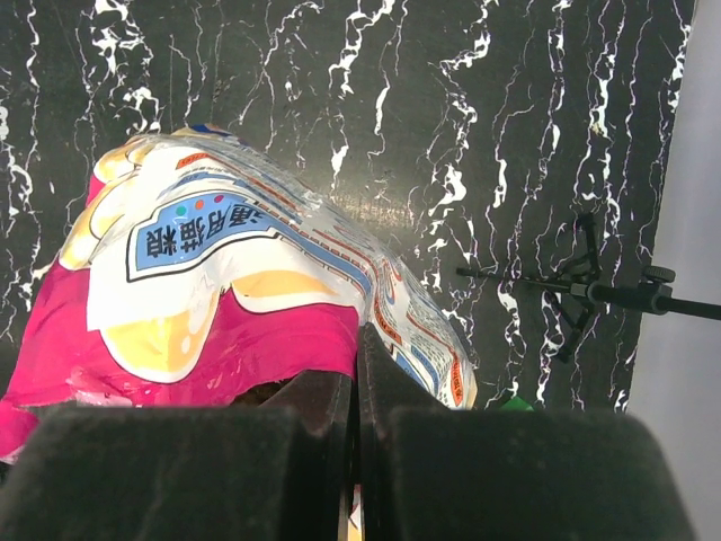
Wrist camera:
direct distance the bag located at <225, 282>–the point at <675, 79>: 58.9 centimetres
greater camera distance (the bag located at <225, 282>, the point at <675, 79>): the point at <675, 79>
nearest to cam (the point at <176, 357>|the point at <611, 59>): the point at <176, 357>
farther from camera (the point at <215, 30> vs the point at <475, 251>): the point at <475, 251>
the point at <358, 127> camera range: 44.5 centimetres
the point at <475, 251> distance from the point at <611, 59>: 26.6 centimetres
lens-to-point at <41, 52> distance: 38.9 centimetres
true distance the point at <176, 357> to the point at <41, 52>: 40.1 centimetres
